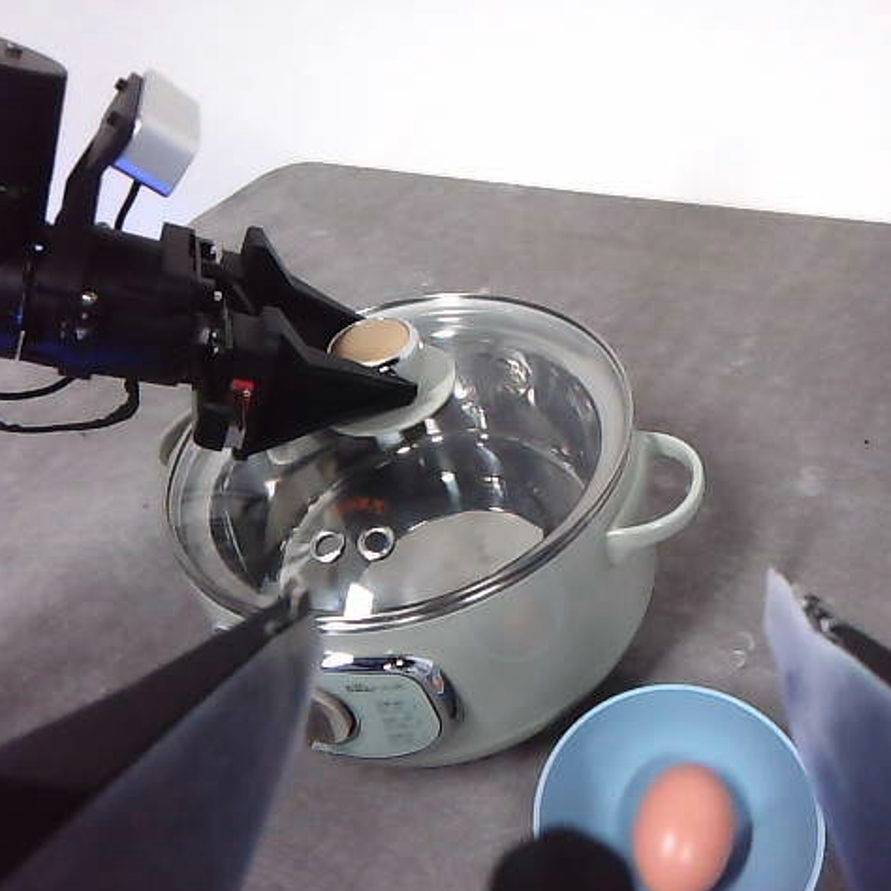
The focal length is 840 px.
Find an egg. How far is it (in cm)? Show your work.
Position in the image: (685, 831)
Edges: (632, 831), (735, 831)
Apparent span = 735 - 632 = 103 px
Physical span ≈ 4.4 cm
Distance from the camera = focal length × physical span / apparent span = 840 × 4.4 / 103 = 35.9 cm
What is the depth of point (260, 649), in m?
0.10
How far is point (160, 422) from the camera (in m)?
0.70
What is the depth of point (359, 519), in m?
0.51
